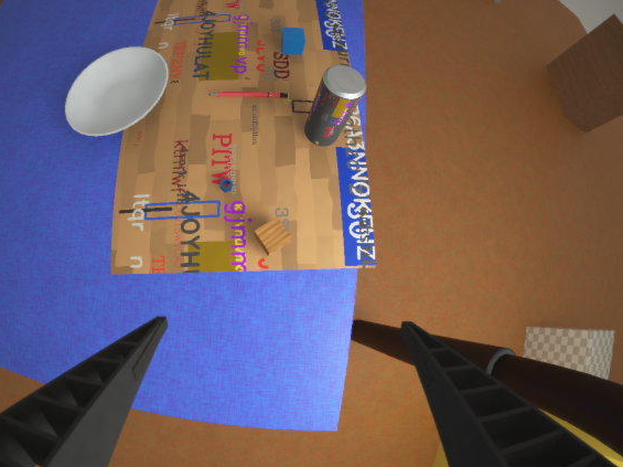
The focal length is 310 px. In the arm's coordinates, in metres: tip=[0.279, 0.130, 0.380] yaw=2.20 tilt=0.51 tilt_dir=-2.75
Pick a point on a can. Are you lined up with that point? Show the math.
Can: at (333, 104)
Going straight down, the gripper lands at: (258, 303)
Offset right in the image ~ 0.074 m
Offset up in the image ~ 0.233 m
Image right, in the arm's axes = (cos(yaw), sin(yaw)) = (cos(2.20), sin(2.20)) = (-0.589, 0.808)
Image up, in the arm's axes = (-sin(yaw), cos(yaw)) = (-0.808, -0.589)
Move = offset right * image right + offset up * image up = 0.074 * (-0.589, 0.808) + 0.233 * (-0.808, -0.589) = (-0.232, -0.077) m
Goal = tip + move = (0.279, 0.130) + (-0.232, -0.077) = (0.047, 0.053) m
Length of the move = sqrt((-0.232)**2 + (-0.077)**2) = 0.244 m
Lined up (within 0.02 m)? 0.244 >= 0.02, so no
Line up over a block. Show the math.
Block: at (272, 235)
Going straight down, the gripper lands at: (258, 303)
Offset right in the image ~ 0.015 m
Offset up in the image ~ 0.085 m
Image right, in the arm's axes = (cos(yaw), sin(yaw)) = (cos(2.20), sin(2.20)) = (-0.589, 0.808)
Image up, in the arm's axes = (-sin(yaw), cos(yaw)) = (-0.808, -0.589)
Move = offset right * image right + offset up * image up = 0.015 * (-0.589, 0.808) + 0.085 * (-0.808, -0.589) = (-0.078, -0.038) m
Goal = tip + move = (0.279, 0.130) + (-0.078, -0.038) = (0.201, 0.092) m
Length of the move = sqrt((-0.078)**2 + (-0.038)**2) = 0.087 m
Already lined up (within 0.02 m)? 0.087 >= 0.02, so no
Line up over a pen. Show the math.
Pen: at (249, 94)
Going straight down, the gripper lands at: (258, 303)
Offset right in the image ~ -0.027 m
Offset up in the image ~ 0.314 m
Image right, in the arm's axes = (cos(yaw), sin(yaw)) = (cos(2.20), sin(2.20)) = (-0.589, 0.808)
Image up, in the arm's axes = (-sin(yaw), cos(yaw)) = (-0.808, -0.589)
Move = offset right * image right + offset up * image up = -0.027 * (-0.589, 0.808) + 0.314 * (-0.808, -0.589) = (-0.238, -0.207) m
Goal = tip + move = (0.279, 0.130) + (-0.238, -0.207) = (0.041, -0.077) m
Length of the move = sqrt((-0.238)**2 + (-0.207)**2) = 0.315 m
Already lined up (within 0.02 m)? 0.315 >= 0.02, so no
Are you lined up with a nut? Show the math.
Nut: at (228, 188)
Going straight down, the gripper lands at: (258, 303)
Offset right in the image ~ -0.046 m
Offset up in the image ~ 0.155 m
Image right, in the arm's axes = (cos(yaw), sin(yaw)) = (cos(2.20), sin(2.20)) = (-0.589, 0.808)
Image up, in the arm's axes = (-sin(yaw), cos(yaw)) = (-0.808, -0.589)
Move = offset right * image right + offset up * image up = -0.046 * (-0.589, 0.808) + 0.155 * (-0.808, -0.589) = (-0.098, -0.128) m
Goal = tip + move = (0.279, 0.130) + (-0.098, -0.128) = (0.181, 0.002) m
Length of the move = sqrt((-0.098)**2 + (-0.128)**2) = 0.161 m
Lined up (within 0.02 m)? 0.161 >= 0.02, so no
